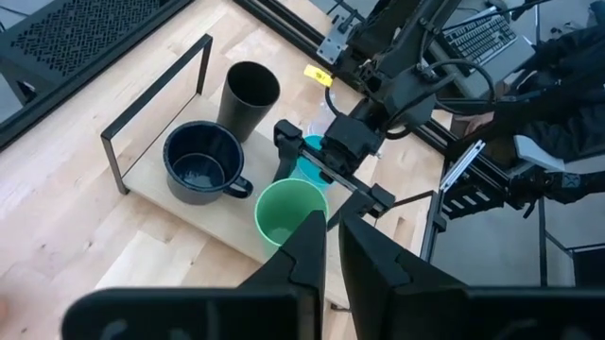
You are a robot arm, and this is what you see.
Work out how far the point at column 319, row 266 is from the camera's viewpoint.
Answer:
Looks like 6.7 cm.
Check: the point at column 95, row 236 nearer than 70 cm to camera?
Answer:
Yes
distance from camera to the point at column 498, row 199?
Answer:
About 87.8 cm from the camera.
How far away does the point at column 197, row 235 sit from the point where this was shot?
Answer:
Looks like 48.2 cm.
